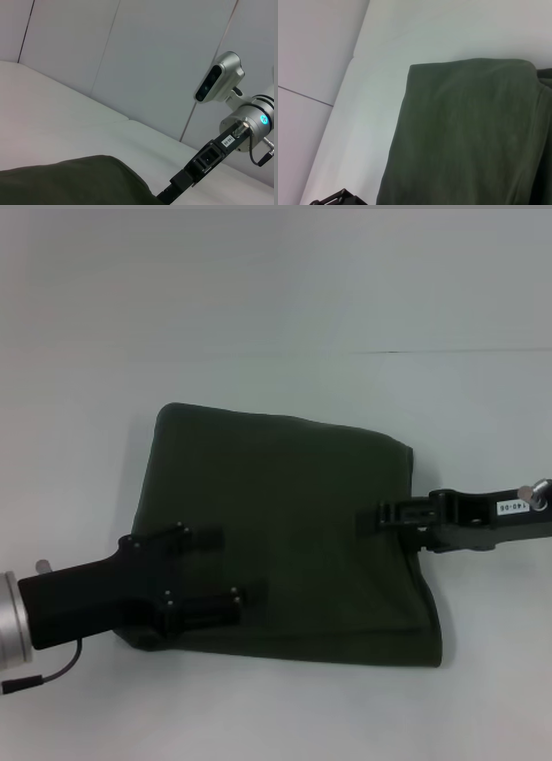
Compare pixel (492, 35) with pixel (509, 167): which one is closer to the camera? In the depth comparison of pixel (492, 35) and pixel (509, 167), the closer one is pixel (509, 167).
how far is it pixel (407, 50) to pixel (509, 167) Measured in 3D, the distance from pixel (407, 50) to pixel (509, 167) is 345 mm.
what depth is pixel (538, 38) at Pixel (538, 38) sits 292 mm from the camera.
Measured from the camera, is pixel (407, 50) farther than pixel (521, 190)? yes
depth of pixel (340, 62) The distance between the lens and pixel (340, 62) is 838 mm.
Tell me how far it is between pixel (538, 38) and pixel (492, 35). The real-world distance between pixel (538, 38) and pixel (492, 35) is approximately 71 mm.
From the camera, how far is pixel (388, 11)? In this image, the depth of pixel (388, 11) is roughly 699 mm.
